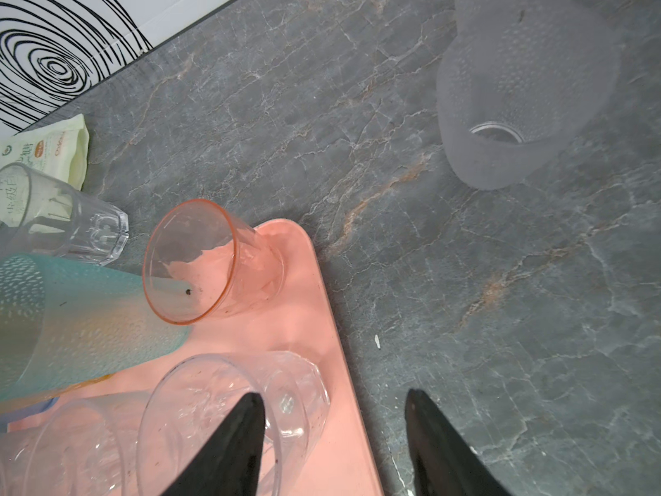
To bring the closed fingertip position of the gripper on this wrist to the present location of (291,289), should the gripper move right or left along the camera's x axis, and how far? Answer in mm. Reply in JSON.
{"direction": "left", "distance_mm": 32}

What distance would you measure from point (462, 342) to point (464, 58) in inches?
6.27

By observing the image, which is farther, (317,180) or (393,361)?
(317,180)

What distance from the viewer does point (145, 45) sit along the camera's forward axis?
0.402 m

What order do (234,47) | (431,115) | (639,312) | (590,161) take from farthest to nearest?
1. (234,47)
2. (431,115)
3. (590,161)
4. (639,312)

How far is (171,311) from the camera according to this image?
0.179m

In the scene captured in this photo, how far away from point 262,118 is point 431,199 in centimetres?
18.5

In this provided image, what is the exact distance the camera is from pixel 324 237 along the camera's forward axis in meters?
0.234

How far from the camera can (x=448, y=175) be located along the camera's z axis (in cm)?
20.9

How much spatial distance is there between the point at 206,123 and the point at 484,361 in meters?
0.335

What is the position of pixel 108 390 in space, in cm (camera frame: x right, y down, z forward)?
(-22.1, 13.3, 28.0)

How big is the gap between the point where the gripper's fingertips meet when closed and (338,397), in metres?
0.119

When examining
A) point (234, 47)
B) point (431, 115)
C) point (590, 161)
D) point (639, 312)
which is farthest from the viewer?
point (234, 47)

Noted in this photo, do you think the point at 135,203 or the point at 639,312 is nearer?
the point at 639,312

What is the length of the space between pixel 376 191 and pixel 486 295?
10.7cm

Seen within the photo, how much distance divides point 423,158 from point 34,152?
21.17 inches

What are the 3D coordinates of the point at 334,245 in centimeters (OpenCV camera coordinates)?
(0.3, -0.2, 23.0)

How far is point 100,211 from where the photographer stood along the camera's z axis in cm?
29.4

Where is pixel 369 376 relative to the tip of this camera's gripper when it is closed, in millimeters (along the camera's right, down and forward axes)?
(29, 37, 106)

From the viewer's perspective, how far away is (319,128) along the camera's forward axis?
25.6cm

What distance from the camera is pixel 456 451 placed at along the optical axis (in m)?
0.066

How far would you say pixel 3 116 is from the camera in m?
0.463

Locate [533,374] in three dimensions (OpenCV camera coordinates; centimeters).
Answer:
(12.5, 7.2, 17.0)

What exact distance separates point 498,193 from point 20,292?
1.013ft

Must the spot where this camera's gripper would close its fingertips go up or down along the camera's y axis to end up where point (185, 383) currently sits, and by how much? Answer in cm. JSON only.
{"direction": "down", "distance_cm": 1.9}

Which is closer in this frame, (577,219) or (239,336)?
(577,219)

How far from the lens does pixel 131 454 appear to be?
0.149m
